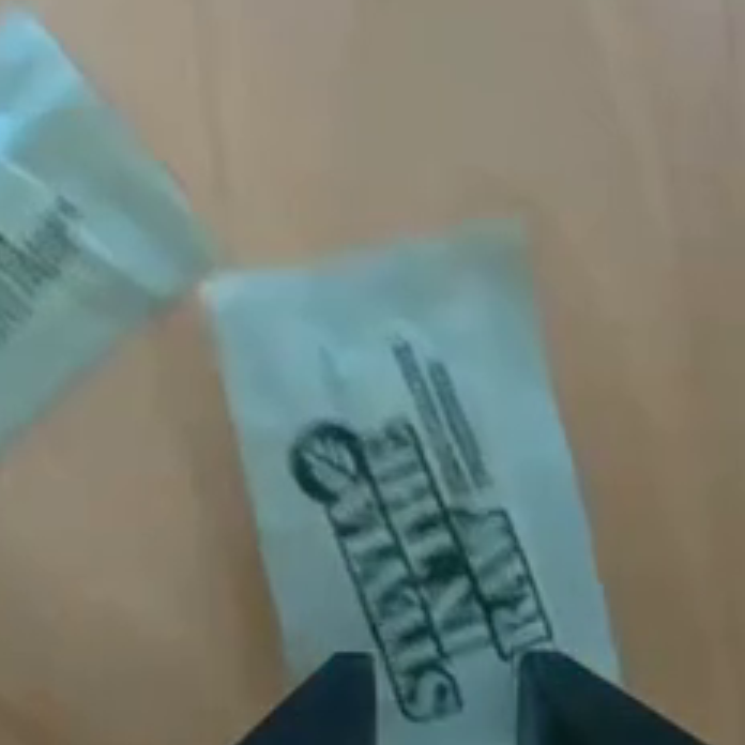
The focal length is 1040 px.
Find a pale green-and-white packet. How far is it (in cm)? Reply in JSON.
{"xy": [412, 557], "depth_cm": 10.9}
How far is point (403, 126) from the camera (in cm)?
11.0
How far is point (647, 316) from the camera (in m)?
0.109
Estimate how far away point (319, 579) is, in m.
0.110
